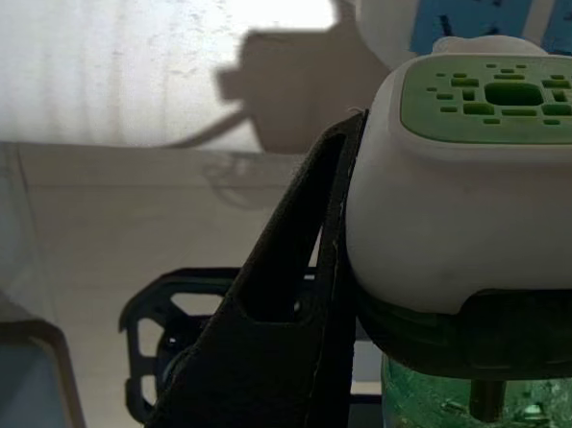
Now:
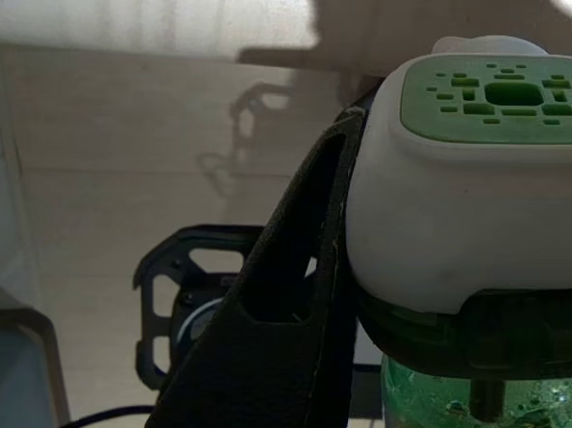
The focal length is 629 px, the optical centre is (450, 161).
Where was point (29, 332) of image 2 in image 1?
[41, 343]
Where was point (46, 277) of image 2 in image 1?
[55, 289]
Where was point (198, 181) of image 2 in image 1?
[198, 194]
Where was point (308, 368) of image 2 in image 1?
on the gripper
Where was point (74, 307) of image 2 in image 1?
[83, 317]
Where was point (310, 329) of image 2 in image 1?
on the gripper
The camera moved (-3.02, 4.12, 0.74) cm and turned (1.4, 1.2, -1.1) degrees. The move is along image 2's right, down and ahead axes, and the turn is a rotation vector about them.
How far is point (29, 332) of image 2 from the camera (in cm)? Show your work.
Same point in image 1: (41, 343)
Lens distortion: small
Without the rotation = (41, 343) rotated by (-1.4, -1.2, 1.1) degrees = (15, 354)
Parallax in y = 354 - 332 = 22 px
Pixels from centre = 354 - 161 = 193 px
Depth = (focal length · move down - pixels from centre · move ahead) / parallax = (629 · 4.12 - 193 · 0.74) / 22 = (2591.48 - 142.82) / 22 = 2448.66 / 22 = 111.3 cm
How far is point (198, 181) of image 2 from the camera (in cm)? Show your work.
Same point in image 1: (198, 194)
Lens distortion: small
Without the rotation = (198, 194) rotated by (-1.4, -1.2, 1.1) degrees = (181, 205)
Parallax in y = 205 - 181 = 24 px
Pixels from centre = 205 - 161 = 44 px
Depth = (focal length · move down - pixels from centre · move ahead) / parallax = (629 · 4.12 - 44 · 0.74) / 24 = (2591.48 - 32.56) / 24 = 2558.92 / 24 = 106.6 cm
